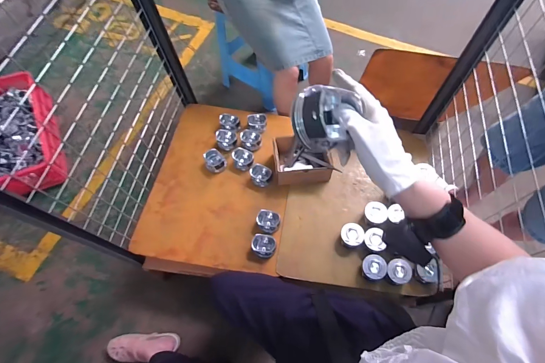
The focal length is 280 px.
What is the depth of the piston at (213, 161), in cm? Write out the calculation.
Edge pixels: (214, 148), (214, 173)
Physical size ~ 9.4 cm
Apparent size = 173 - 148 = 25 px
Distance from the camera = focal length * physical size / apparent size = 280 * 9.4 / 25 = 105.3 cm
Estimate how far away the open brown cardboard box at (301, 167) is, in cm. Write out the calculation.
Edge pixels: (274, 170), (333, 170)
Physical size ~ 21.2 cm
Apparent size = 333 - 274 = 59 px
Distance from the camera = focal length * physical size / apparent size = 280 * 21.2 / 59 = 100.6 cm
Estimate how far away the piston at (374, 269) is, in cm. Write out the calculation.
Edge pixels: (374, 254), (374, 281)
Physical size ~ 8.6 cm
Apparent size = 281 - 254 = 27 px
Distance from the camera = focal length * physical size / apparent size = 280 * 8.6 / 27 = 89.2 cm
